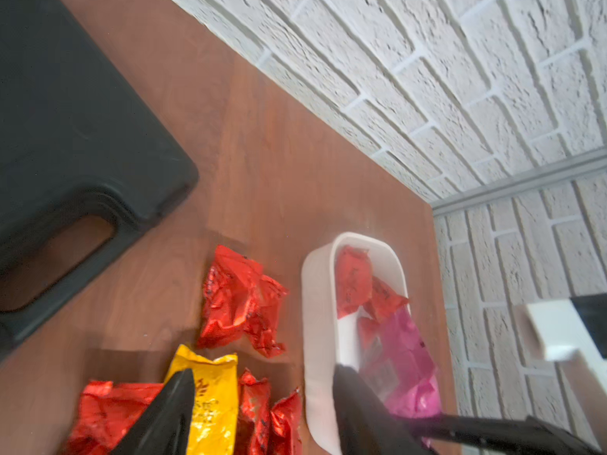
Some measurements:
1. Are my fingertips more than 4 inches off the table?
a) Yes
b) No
a) Yes
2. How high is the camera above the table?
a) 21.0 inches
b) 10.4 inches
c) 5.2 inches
b) 10.4 inches
